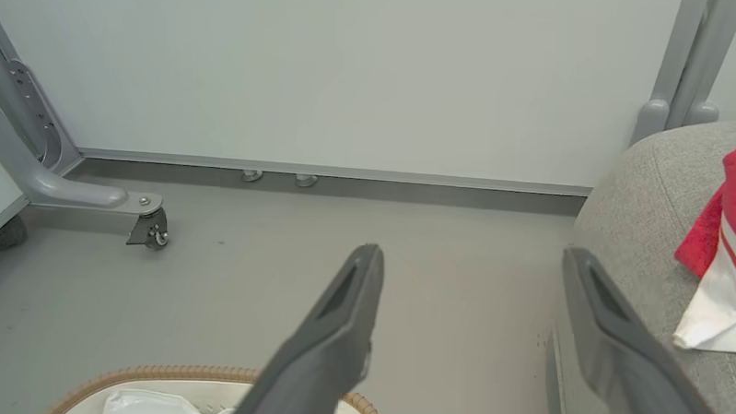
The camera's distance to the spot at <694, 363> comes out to 20 centimeters.
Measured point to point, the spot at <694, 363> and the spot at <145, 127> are 92 centimeters apart.
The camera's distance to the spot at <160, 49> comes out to 79 centimeters.
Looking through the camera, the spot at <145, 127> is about 90 centimeters away.
